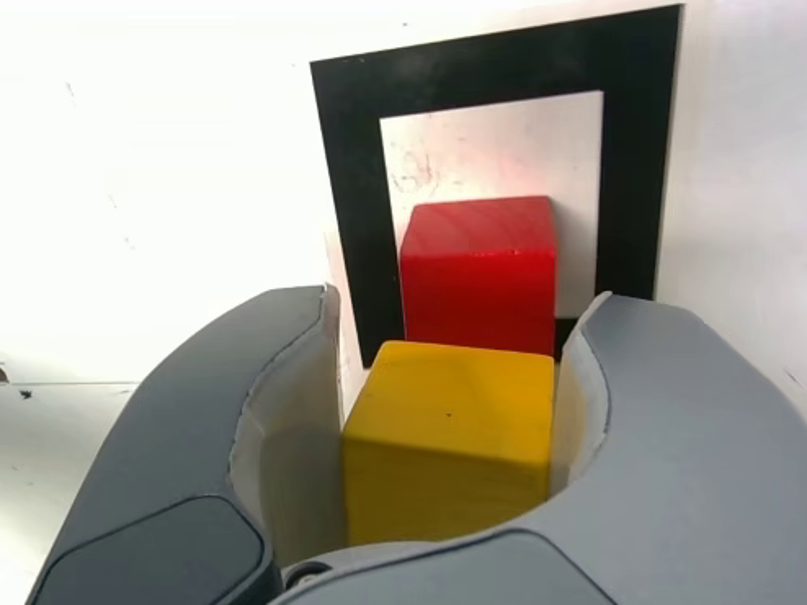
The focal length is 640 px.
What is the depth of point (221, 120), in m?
0.197
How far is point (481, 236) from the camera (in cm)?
17.3
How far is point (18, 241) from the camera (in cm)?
23.7
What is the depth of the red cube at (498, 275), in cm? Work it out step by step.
Real span ~ 4.0 cm
Endpoints: (401, 275), (557, 275)
Span in the image = 557 - 401 = 156 px
Distance from the camera = focal length * real span / span in the image = 640 * 4.0 / 156 = 16.4 cm
